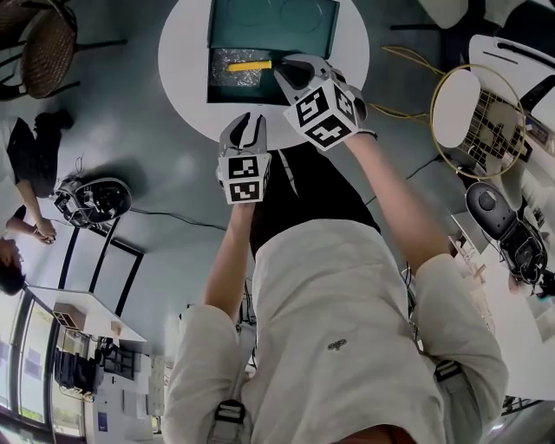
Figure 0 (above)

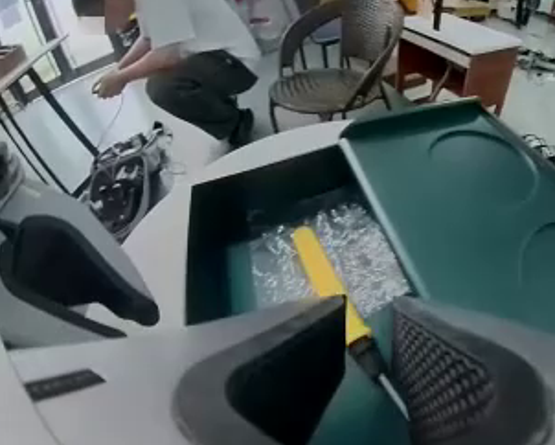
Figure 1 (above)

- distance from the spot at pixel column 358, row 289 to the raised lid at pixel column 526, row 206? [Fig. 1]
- 125 millimeters
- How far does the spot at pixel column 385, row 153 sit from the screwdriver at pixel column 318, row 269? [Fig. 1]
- 96 millimeters
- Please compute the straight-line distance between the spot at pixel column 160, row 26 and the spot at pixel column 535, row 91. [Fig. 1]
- 3035 millimeters
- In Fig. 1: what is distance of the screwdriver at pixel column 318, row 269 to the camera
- 201 millimeters
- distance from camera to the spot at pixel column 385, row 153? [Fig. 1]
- 181 millimeters
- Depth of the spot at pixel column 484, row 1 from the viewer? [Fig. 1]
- 2611 millimeters
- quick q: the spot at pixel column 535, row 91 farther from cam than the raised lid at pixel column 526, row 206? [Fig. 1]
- Yes
